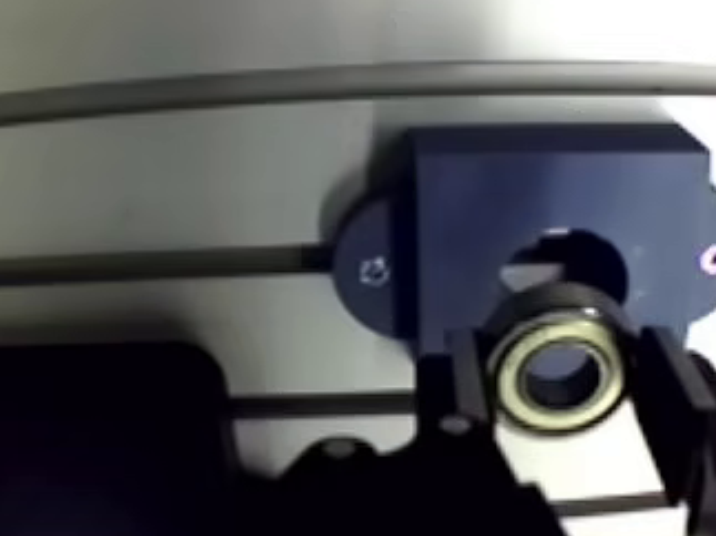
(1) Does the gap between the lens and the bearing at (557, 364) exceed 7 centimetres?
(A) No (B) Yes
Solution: (B) Yes
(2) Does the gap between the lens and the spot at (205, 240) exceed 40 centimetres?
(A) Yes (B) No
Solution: (B) No
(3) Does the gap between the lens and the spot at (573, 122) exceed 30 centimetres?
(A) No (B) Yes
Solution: (A) No
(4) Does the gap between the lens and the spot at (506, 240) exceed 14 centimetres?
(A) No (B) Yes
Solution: (B) Yes
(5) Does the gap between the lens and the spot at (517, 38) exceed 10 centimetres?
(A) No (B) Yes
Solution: (B) Yes
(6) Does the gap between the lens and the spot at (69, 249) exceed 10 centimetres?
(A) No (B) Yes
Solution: (B) Yes
